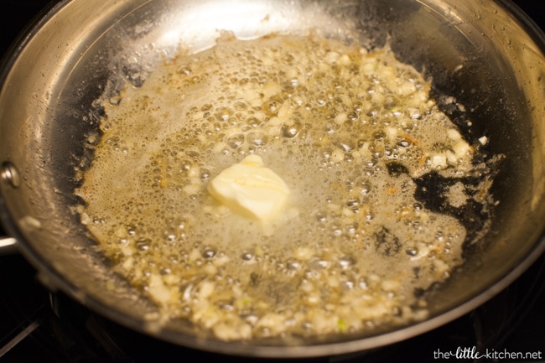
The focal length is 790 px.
width of the melting butter pat = 1.4 in
